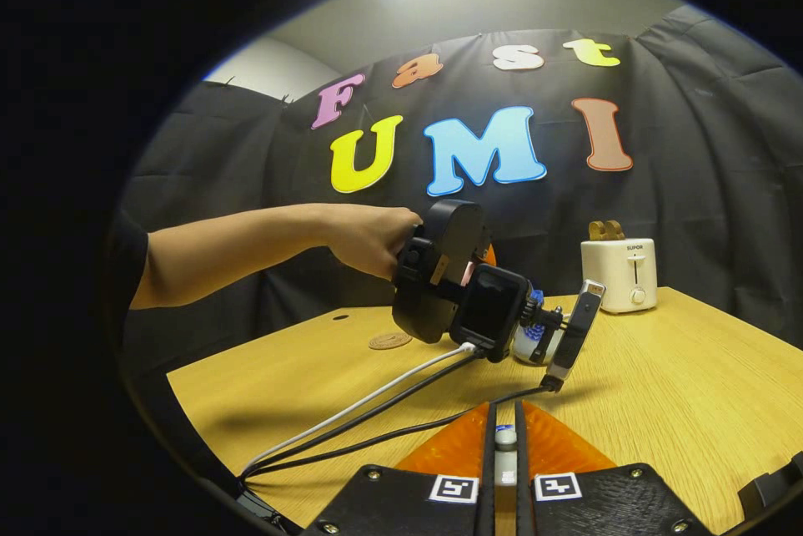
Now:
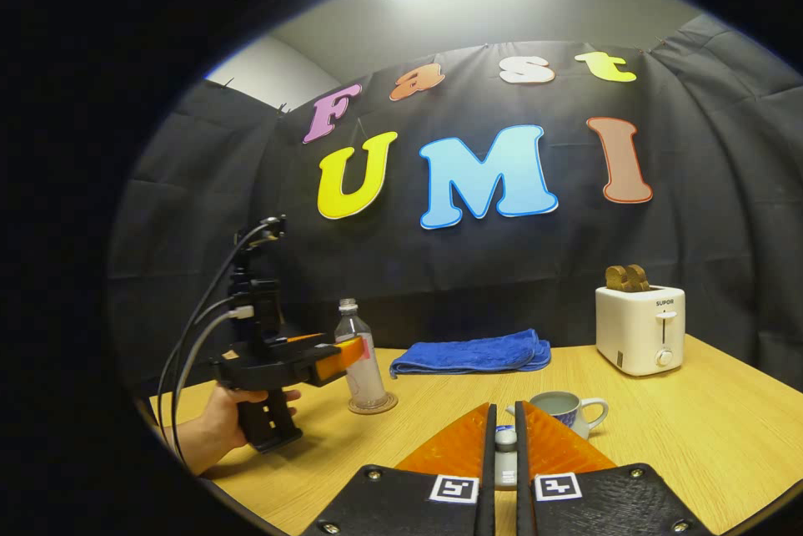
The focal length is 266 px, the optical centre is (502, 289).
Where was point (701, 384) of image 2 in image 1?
[678, 325]
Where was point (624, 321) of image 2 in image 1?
[602, 265]
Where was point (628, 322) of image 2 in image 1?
[605, 265]
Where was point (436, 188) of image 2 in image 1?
[440, 162]
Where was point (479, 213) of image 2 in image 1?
[479, 181]
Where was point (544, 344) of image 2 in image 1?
[539, 293]
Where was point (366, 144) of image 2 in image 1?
[374, 127]
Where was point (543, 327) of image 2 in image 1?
[536, 278]
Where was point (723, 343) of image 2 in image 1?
[703, 296]
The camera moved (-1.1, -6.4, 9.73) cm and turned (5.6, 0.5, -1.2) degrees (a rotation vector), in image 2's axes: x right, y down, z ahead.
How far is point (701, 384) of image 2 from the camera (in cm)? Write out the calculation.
In image 1: (678, 325)
Lens distortion: too large to triangulate
Estimated depth: about 32.2 cm
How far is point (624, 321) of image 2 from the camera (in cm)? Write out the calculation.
In image 1: (602, 265)
Lens distortion: too large to triangulate
Estimated depth: about 41.4 cm
